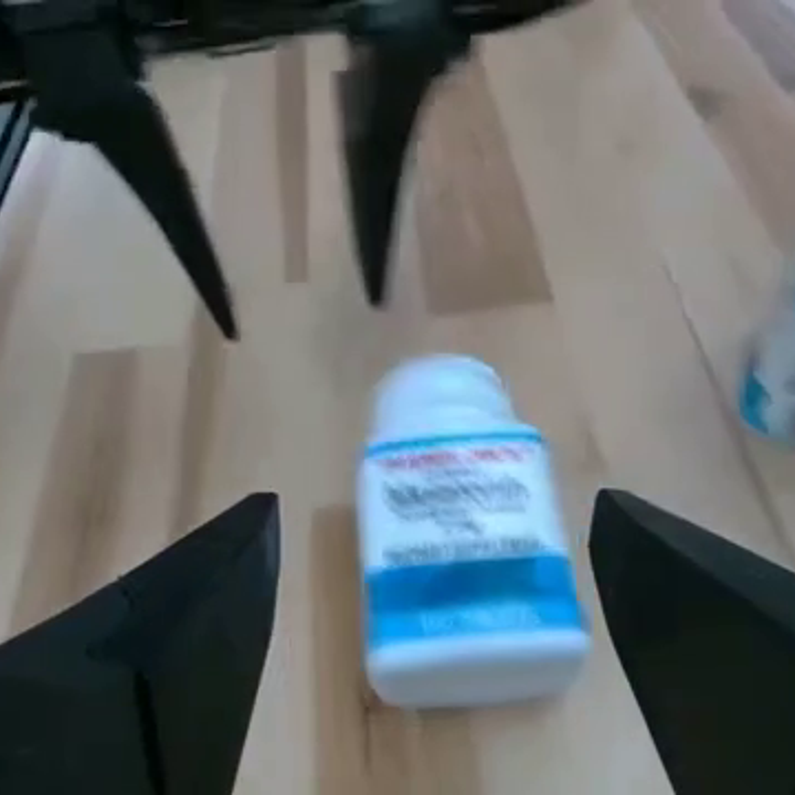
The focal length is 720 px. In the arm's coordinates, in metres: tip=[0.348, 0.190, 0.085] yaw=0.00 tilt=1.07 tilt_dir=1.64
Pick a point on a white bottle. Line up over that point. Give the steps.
White bottle: pixel (475, 617)
Where the gripper would land: (456, 668)
Offset right in the picture: about 0.005 m
Offset up in the picture: about 0.009 m
Picture right, in the arm's axes = (cos(yaw), sin(yaw)) = (cos(0.00), sin(0.00)) = (1.000, 0.000)
Picture up, in the arm's axes = (-sin(yaw), cos(yaw)) = (0.000, 1.000)
Move = offset right * picture right + offset up * picture up = 0.005 * (1.000, 0.000) + 0.009 * (0.000, 1.000) = (0.005, 0.009) m
Target = tip + move = (0.348, 0.190) + (0.005, 0.009) = (0.353, 0.199) m
Length of the move = sqrt(0.005^2 + 0.009^2) = 0.010 m
Lined up before moving (within 0.02 m)? 0.010 < 0.02, so yes
